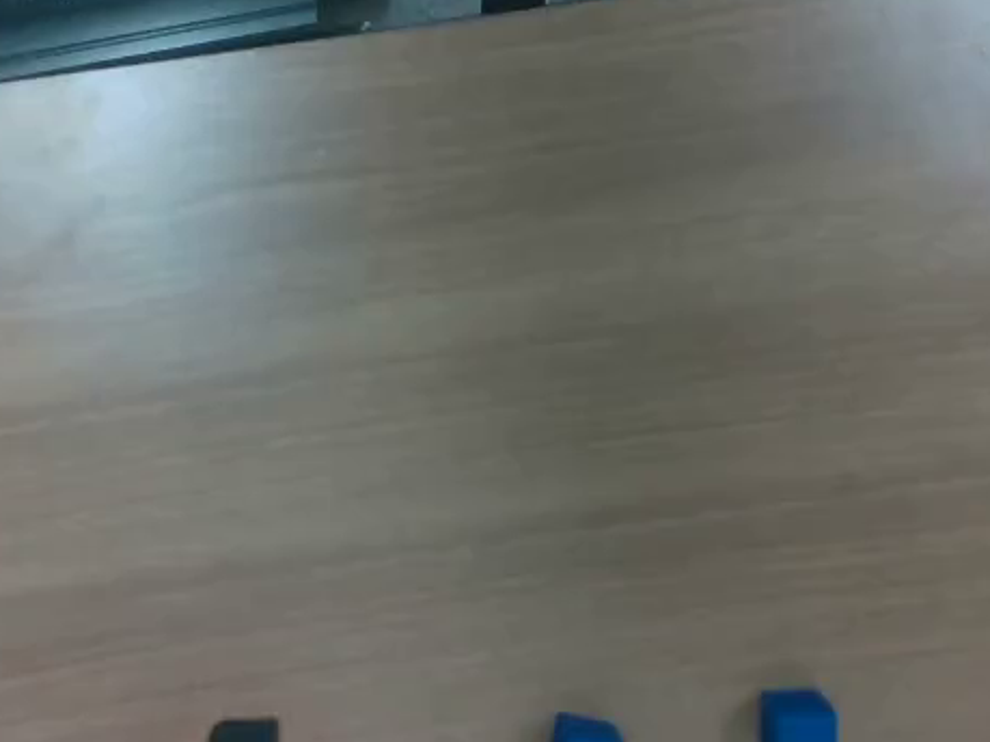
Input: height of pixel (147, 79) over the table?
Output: 0 millimeters
